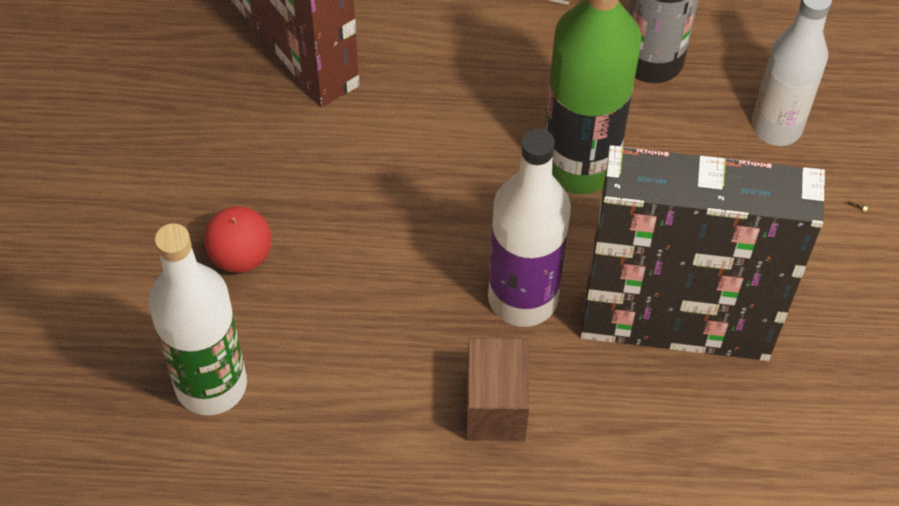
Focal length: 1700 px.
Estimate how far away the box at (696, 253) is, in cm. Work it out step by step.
Real size ≈ 20.2 cm
Edges: (594, 241), (806, 266)
Apparent size = √((806 - 594)² + (266 - 241)²) = 213 px
Distance from the camera = focal length × real size / apparent size = 1700 × 20.2 / 213 = 161.2 cm
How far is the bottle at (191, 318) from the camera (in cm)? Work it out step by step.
Real size ≈ 7.3 cm
Edges: (155, 328), (231, 309)
Apparent size = √((231 - 155)² + (328 - 309)²) = 78 px
Distance from the camera = focal length × real size / apparent size = 1700 × 7.3 / 78 = 159.1 cm
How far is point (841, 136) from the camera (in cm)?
194.0
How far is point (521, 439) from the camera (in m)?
1.746
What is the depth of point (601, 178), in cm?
187.9
